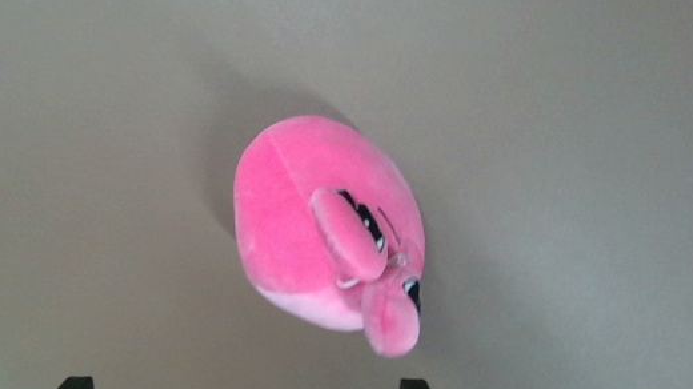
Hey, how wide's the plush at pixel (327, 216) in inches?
roughly 5.8 inches

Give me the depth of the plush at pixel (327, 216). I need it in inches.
roughly 12.0 inches

